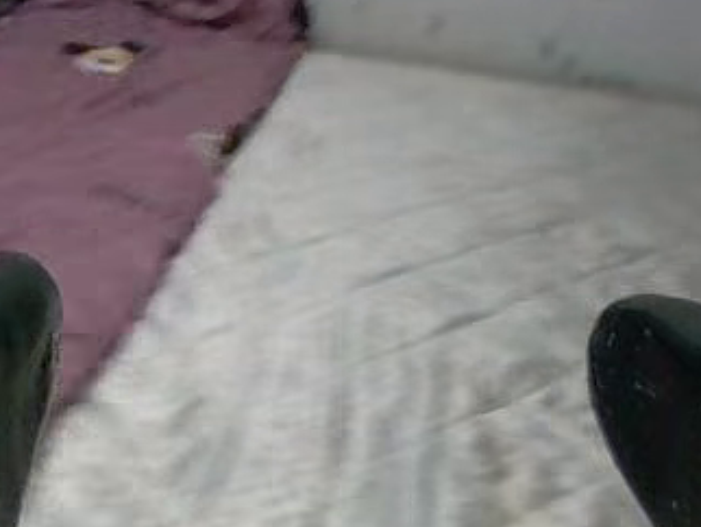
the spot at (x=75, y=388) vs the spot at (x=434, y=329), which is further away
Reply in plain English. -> In this photo, of the spot at (x=75, y=388) and the spot at (x=434, y=329), the more distant one is the spot at (x=434, y=329).
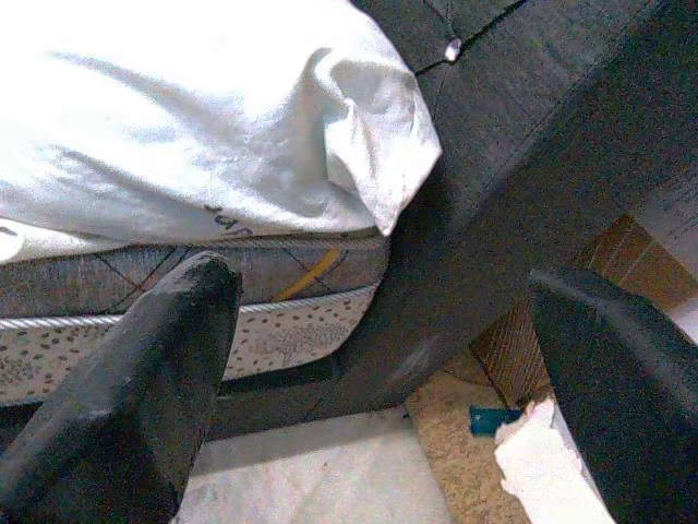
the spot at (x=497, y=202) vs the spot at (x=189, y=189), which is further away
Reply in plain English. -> In this photo, of the spot at (x=497, y=202) and the spot at (x=189, y=189), the more distant one is the spot at (x=497, y=202).
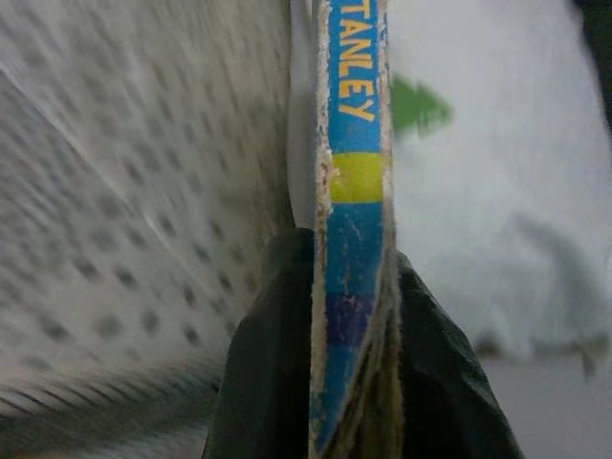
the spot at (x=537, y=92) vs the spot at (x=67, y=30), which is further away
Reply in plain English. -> In this photo, of the spot at (x=537, y=92) and the spot at (x=67, y=30), the more distant one is the spot at (x=537, y=92).
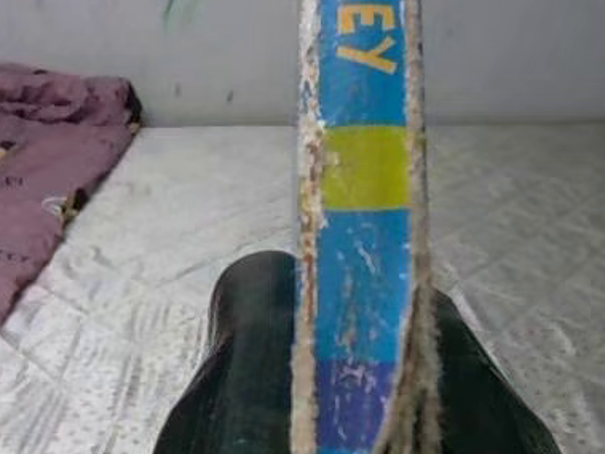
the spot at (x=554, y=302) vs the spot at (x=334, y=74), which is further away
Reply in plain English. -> In this photo, of the spot at (x=554, y=302) and the spot at (x=334, y=74), the more distant one is the spot at (x=554, y=302).
